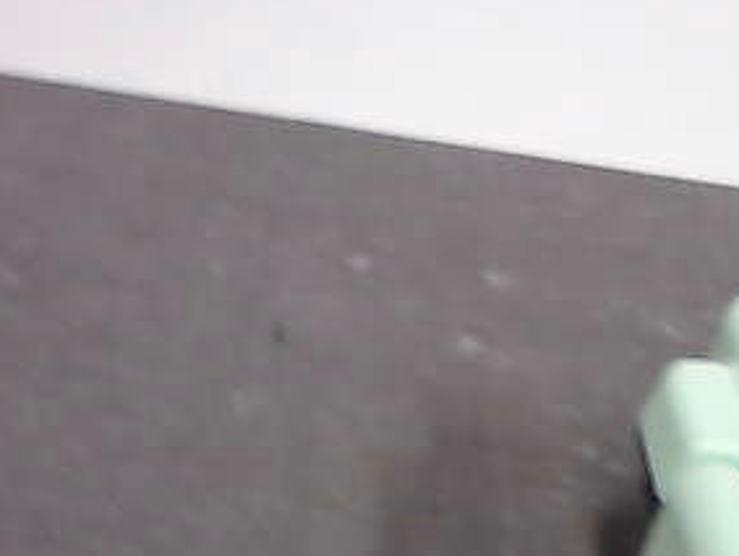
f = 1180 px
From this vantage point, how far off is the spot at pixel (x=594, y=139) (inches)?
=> The spot at pixel (x=594, y=139) sits about 28.6 inches away.
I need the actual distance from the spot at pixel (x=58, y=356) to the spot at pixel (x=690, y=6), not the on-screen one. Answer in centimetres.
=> Around 43.1 centimetres.
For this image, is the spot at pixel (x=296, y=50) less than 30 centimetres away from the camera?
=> No.
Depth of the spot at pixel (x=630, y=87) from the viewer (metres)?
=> I'd estimate 0.711 metres.
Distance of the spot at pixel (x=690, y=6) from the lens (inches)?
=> It's roughly 27.1 inches from the lens.
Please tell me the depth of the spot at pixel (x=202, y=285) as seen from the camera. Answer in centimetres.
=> The spot at pixel (x=202, y=285) sits about 50.1 centimetres away.
